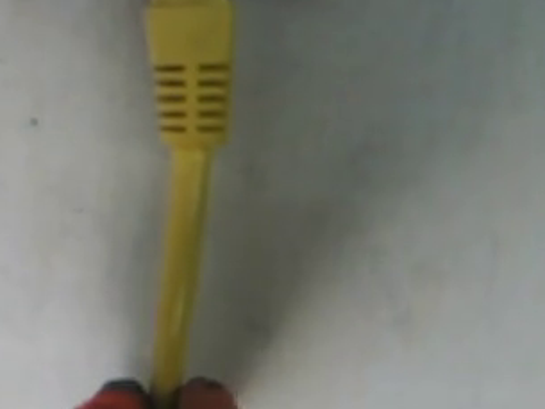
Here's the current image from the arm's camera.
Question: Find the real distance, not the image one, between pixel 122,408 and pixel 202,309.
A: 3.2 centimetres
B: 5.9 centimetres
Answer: A: 3.2 centimetres

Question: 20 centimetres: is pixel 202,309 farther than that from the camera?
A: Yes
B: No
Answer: B: No

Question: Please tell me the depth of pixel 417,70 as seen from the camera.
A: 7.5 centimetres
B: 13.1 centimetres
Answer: B: 13.1 centimetres

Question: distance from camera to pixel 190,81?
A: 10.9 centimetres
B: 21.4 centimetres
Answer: A: 10.9 centimetres

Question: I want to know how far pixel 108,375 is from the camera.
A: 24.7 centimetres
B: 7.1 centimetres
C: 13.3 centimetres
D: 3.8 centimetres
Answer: C: 13.3 centimetres

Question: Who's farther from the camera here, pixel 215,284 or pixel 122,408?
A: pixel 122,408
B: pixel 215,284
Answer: B: pixel 215,284

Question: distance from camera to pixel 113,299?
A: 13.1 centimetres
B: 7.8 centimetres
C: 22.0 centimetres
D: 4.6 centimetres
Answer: A: 13.1 centimetres

